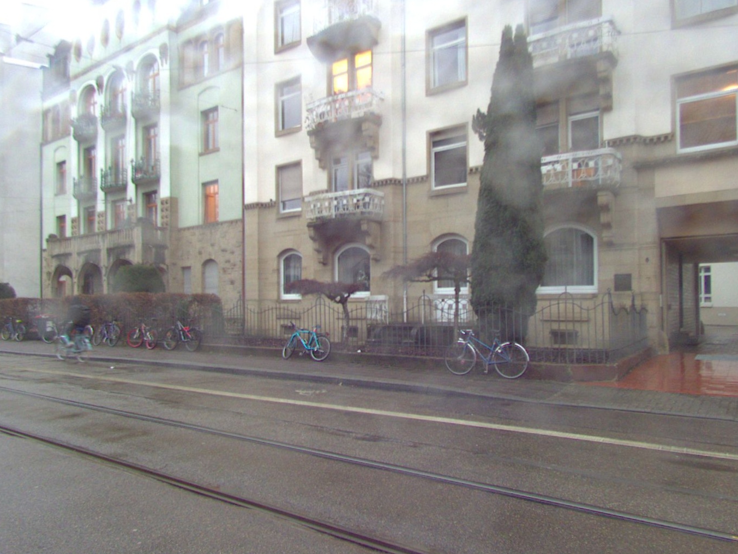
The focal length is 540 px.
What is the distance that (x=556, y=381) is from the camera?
1058cm

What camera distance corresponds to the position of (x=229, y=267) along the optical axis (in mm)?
24850

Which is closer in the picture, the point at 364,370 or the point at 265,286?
the point at 364,370

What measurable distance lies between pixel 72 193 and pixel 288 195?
56.8 ft

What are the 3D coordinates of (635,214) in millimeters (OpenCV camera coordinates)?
(7166, -1634, 15195)

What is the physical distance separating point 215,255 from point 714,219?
19.4m

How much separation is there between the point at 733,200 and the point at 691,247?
15.6 ft

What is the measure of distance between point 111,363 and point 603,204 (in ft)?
46.4

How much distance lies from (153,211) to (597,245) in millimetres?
22928

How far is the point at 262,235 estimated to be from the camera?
23.6m

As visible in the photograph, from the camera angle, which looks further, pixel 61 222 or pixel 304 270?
pixel 61 222

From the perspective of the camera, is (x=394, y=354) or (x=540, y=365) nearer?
(x=540, y=365)

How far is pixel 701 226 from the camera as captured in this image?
49.9 feet

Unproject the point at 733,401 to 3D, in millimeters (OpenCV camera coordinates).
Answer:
(5546, 1862, 8573)

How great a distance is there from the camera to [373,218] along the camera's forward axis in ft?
63.9

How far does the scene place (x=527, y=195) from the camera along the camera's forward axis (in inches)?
461

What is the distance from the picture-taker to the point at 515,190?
38.5 ft

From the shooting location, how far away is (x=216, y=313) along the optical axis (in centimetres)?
2071

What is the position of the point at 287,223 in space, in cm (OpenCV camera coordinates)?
(-347, -219, 2301)

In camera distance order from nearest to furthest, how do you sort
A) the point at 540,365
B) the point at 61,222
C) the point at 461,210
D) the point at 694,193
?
1. the point at 540,365
2. the point at 694,193
3. the point at 461,210
4. the point at 61,222

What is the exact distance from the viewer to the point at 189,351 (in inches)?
664

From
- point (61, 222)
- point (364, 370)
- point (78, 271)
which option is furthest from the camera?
point (61, 222)

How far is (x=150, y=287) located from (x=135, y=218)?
8.78m
